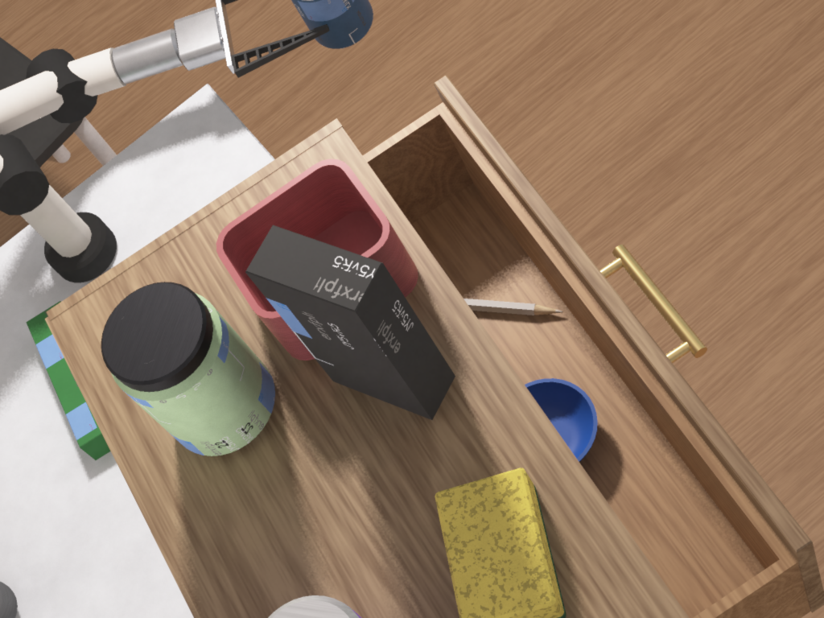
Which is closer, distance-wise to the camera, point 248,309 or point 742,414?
point 248,309

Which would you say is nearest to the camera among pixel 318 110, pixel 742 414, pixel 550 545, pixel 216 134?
pixel 550 545

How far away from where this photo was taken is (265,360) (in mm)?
1145

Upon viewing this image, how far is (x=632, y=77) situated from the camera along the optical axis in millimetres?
2675

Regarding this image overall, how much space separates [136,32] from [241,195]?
193.6 cm

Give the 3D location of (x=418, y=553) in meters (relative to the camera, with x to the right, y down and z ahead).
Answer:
(0.004, 0.161, 1.042)

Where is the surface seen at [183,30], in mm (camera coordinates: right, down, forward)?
(-255, -309, 1759)

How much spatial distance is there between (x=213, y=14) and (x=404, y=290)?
2.406ft

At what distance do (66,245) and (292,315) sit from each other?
799 millimetres

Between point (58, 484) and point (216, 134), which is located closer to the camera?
point (58, 484)

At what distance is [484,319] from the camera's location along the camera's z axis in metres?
1.27

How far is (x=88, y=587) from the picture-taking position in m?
1.61

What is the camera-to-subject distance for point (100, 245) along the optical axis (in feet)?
5.80

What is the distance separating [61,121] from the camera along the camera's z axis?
178.7cm

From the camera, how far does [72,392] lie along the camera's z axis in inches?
66.26

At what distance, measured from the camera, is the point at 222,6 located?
176.9cm

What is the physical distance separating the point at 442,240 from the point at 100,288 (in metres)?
0.29
